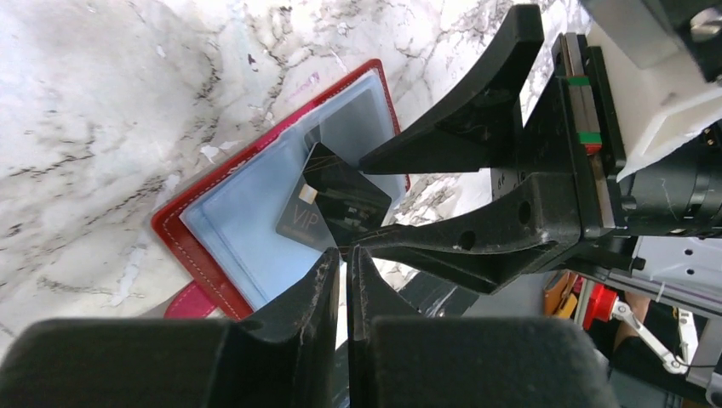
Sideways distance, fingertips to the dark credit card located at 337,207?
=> 0.3 in left.
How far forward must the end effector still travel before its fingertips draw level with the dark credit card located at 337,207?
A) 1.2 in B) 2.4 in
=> B
